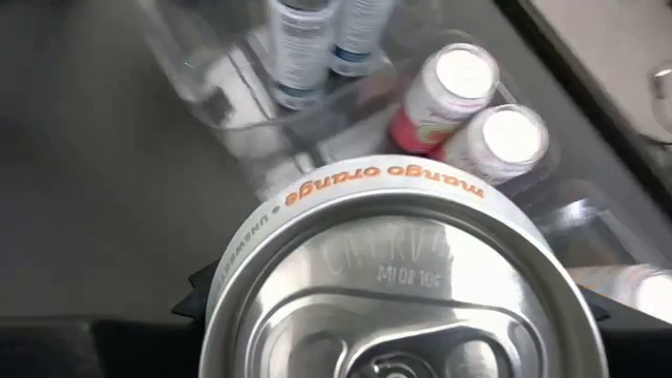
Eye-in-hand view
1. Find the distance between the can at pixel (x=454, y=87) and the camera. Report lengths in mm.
300 millimetres.
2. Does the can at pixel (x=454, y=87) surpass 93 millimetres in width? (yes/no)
No.
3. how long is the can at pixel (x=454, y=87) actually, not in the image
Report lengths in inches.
5 inches.
